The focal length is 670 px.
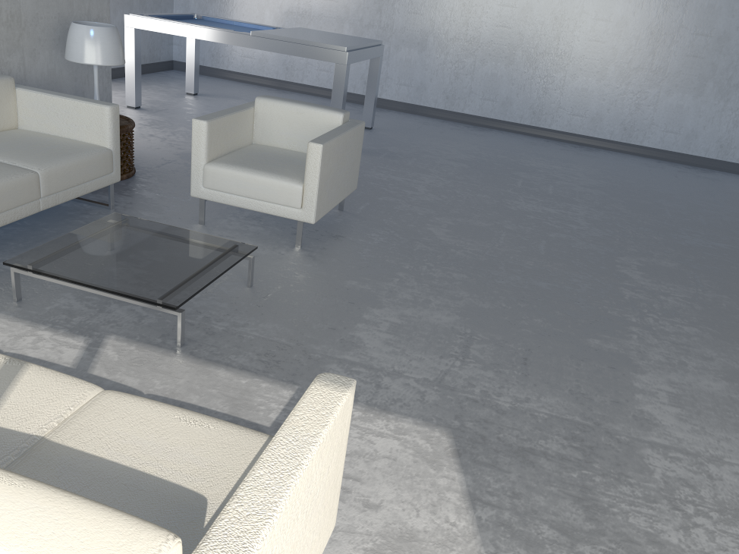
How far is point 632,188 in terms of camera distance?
6026 mm

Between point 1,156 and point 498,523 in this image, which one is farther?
point 1,156

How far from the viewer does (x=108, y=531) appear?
940 millimetres

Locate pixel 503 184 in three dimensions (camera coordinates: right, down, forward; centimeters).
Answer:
(110, -76, 555)

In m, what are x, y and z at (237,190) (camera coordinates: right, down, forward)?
(-0.72, -0.47, 3.67)

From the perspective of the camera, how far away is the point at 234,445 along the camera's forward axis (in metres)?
1.56

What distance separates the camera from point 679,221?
206 inches

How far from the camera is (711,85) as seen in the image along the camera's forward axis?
277 inches

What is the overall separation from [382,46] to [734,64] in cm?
362

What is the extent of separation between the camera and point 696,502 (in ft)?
7.17

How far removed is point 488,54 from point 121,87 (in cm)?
401

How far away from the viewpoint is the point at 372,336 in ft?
9.56

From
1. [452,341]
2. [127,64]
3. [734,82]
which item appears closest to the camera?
[452,341]

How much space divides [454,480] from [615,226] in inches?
130

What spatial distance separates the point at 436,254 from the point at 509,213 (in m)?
1.16

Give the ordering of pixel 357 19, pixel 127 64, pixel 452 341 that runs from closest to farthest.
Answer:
pixel 452 341 < pixel 127 64 < pixel 357 19

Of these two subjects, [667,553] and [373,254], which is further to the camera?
[373,254]

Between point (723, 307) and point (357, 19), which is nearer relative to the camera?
point (723, 307)

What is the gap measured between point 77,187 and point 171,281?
3.92 feet

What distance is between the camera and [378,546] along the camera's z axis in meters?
1.84

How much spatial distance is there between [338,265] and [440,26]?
494 centimetres

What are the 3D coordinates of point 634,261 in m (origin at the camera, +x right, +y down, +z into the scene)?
(1.67, -0.10, 4.25)

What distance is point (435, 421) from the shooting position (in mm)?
2403
